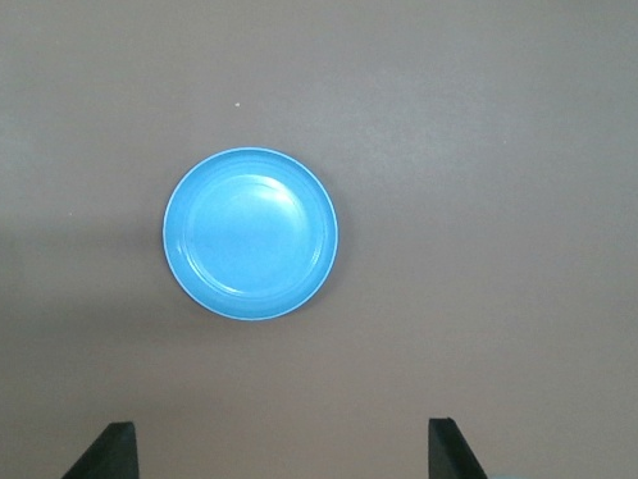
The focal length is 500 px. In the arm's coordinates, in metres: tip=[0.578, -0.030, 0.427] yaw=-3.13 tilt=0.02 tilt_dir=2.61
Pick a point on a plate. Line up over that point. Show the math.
Plate: at (251, 226)
Going straight down, the gripper lands at: (296, 254)
Gap right in the picture: about -0.051 m
Gap up in the picture: about 0.033 m
Picture right, in the arm's axes = (cos(yaw), sin(yaw)) = (cos(-3.13), sin(-3.13)) = (-1.000, -0.012)
Picture up, in the arm's axes = (-sin(yaw), cos(yaw)) = (0.012, -1.000)
Move = gap right * picture right + gap up * picture up = -0.051 * (-1.000, -0.012) + 0.033 * (0.012, -1.000) = (0.051, -0.032) m
New position = tip + move = (0.578, -0.030) + (0.051, -0.032) = (0.629, -0.062) m
Length of the move = sqrt(0.051^2 + (-0.032)^2) = 0.060 m
Lined up already (within 0.02 m)? 0.060 >= 0.02, so no
